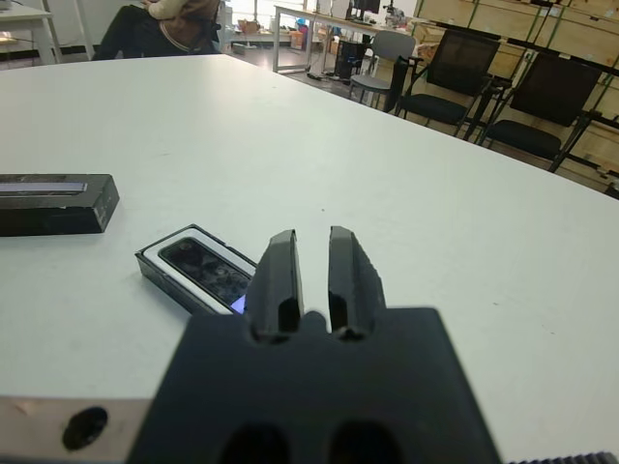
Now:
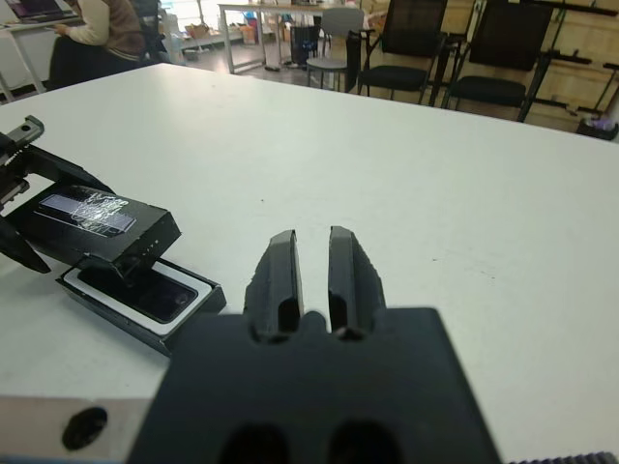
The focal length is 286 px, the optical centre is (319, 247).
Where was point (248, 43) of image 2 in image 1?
[294, 47]
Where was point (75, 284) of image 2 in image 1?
[153, 261]
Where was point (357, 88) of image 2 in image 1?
[395, 111]
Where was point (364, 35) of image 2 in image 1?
[412, 62]
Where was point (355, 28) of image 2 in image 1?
[405, 54]
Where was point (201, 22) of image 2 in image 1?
[254, 19]
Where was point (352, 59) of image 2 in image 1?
[396, 83]
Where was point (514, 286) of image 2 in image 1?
[574, 346]
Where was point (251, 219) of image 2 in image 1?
[314, 227]
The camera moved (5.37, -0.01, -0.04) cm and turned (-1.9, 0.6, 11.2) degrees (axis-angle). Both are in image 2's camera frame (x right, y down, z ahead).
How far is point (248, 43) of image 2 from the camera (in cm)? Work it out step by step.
In image 1: (294, 47)
Lens distortion: small
With the camera's turn undone = (294, 47) rotated by (1.9, -0.6, -11.2) degrees = (250, 42)
Parallax in x = 250 - 248 = 2 px, too small to triangulate
Depth by eye ≈ 411.7 cm
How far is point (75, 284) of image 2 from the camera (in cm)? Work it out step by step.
In image 1: (153, 261)
Lens distortion: small
With the camera's turn undone = (153, 261) rotated by (1.9, -0.6, -11.2) degrees = (154, 284)
Parallax in x = 154 - 75 = 79 px
Pixels from centre = 154 - 319 = -165 px
Depth = (focal length · move right - pixels from centre · move ahead) / parallax = (286 · 5.37 - (-165) · (-0.04)) / 79 = (1535.82 - 6.6) / 79 = 1529.22 / 79 = 19.4 cm
